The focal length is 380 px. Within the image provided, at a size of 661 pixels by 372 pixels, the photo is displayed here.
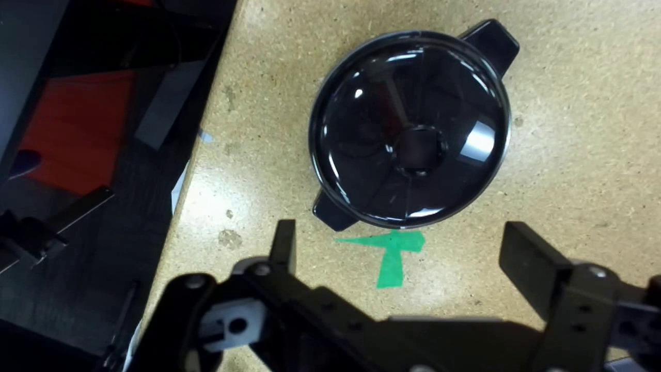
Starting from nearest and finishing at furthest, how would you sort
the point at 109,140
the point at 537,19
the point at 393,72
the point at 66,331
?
the point at 393,72, the point at 537,19, the point at 109,140, the point at 66,331

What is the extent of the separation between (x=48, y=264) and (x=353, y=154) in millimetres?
1382

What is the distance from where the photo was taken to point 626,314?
11.2cm

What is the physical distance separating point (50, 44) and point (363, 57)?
222 millimetres

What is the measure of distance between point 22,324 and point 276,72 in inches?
60.64

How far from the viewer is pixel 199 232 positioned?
1.082 feet

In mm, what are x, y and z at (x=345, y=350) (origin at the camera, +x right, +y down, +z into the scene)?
(3, 33, 78)

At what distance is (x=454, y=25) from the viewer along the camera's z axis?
0.271 meters

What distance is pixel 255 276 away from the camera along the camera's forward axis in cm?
11.1

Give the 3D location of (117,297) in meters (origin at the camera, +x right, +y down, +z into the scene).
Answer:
(-0.716, 0.367, 1.265)

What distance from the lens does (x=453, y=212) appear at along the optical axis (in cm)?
24.6

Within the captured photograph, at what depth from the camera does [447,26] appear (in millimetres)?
271

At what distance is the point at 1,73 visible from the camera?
26.4 cm

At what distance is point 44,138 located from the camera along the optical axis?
3.481ft

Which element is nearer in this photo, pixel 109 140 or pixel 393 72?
pixel 393 72

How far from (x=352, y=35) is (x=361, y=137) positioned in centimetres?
9.3

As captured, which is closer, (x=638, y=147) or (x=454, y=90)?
(x=454, y=90)

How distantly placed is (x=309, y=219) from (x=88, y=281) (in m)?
1.234

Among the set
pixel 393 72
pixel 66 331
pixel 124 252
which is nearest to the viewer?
pixel 393 72

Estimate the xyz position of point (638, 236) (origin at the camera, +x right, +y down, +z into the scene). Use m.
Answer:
(0.274, 0.044, 0.340)

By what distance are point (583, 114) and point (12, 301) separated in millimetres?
1656

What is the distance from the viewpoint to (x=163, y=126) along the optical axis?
3.352ft

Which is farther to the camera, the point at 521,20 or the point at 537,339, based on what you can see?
the point at 521,20
